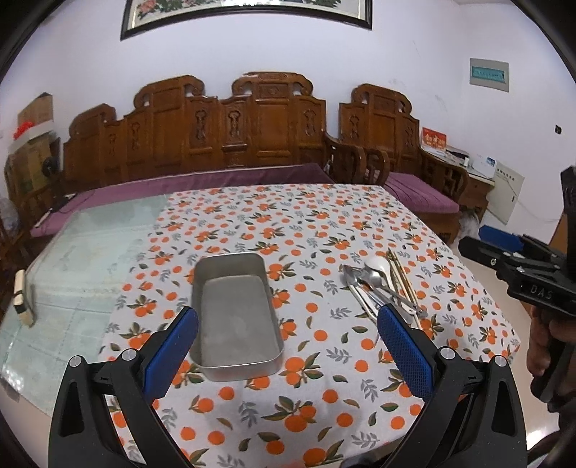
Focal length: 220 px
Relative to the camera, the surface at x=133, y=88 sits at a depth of 960 mm.
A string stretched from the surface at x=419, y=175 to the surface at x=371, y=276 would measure 1502 mm.
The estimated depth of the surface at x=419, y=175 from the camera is 1470 mm.
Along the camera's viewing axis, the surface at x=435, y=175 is 1296 mm out.
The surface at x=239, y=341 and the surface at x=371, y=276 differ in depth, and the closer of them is the surface at x=239, y=341.
